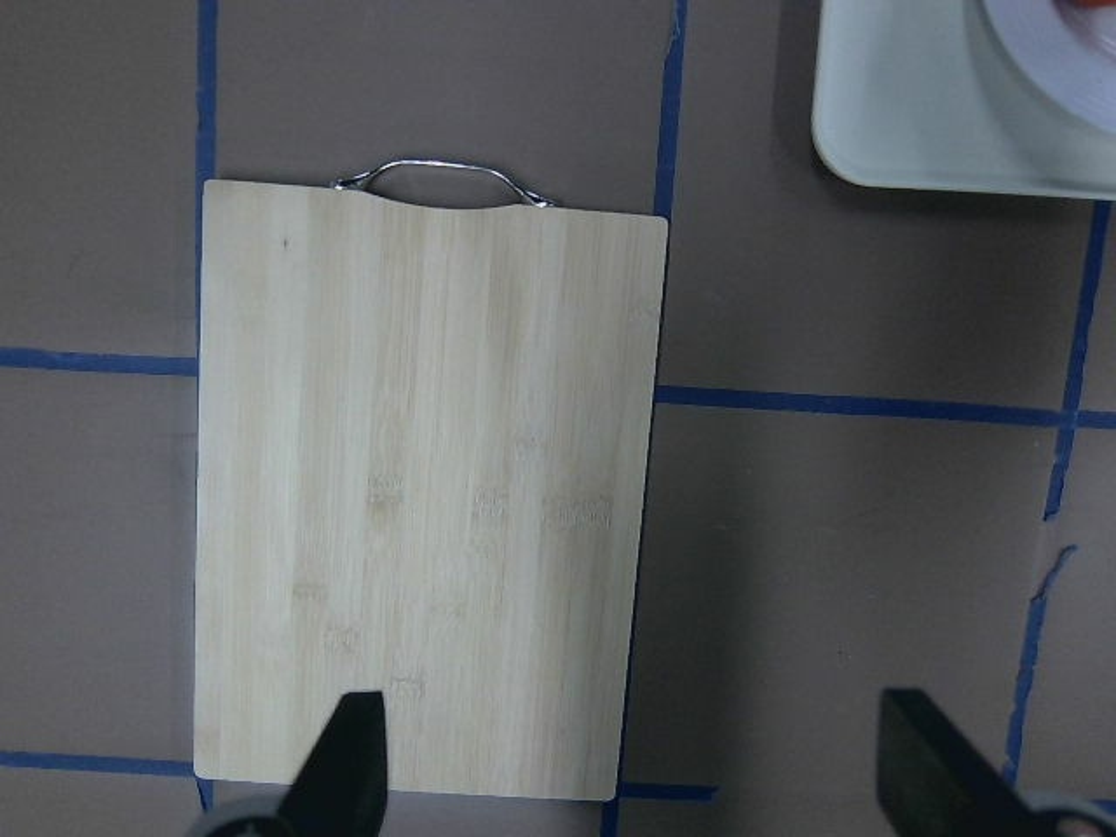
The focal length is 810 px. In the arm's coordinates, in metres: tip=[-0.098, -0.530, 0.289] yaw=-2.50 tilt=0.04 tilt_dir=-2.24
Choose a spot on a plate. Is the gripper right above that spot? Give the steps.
Plate: pixel (1059, 42)
Where the gripper would land: (571, 473)
Error right in the picture ≈ 0.260 m
Error up in the picture ≈ 0.221 m
Picture right, in the arm's axes = (cos(yaw), sin(yaw)) = (cos(-2.50), sin(-2.50)) = (-0.801, -0.598)
Picture up, in the arm's axes = (-sin(yaw), cos(yaw)) = (0.598, -0.801)
Move = error right × picture right + error up × picture up = 0.260 × (-0.801, -0.598) + 0.221 × (0.598, -0.801) = (-0.076, -0.333) m
Goal = tip + move = (-0.098, -0.530) + (-0.076, -0.333) = (-0.174, -0.863) m
Distance to move = √((-0.076)² + (-0.333)²) = 0.342 m
Lined up (within 0.02 m)? 0.342 ≥ 0.02, so no
